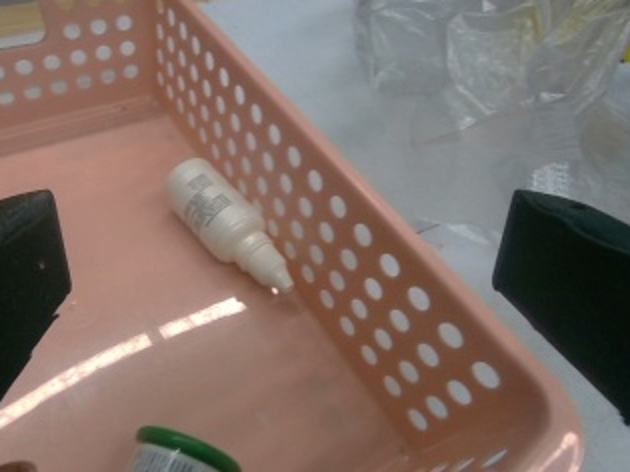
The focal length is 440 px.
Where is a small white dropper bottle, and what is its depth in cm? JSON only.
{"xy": [223, 217], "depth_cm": 20.5}
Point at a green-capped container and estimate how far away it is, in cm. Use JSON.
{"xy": [179, 453], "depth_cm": 13.7}
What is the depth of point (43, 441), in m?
0.17
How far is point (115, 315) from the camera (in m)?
0.20
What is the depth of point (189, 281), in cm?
21.6
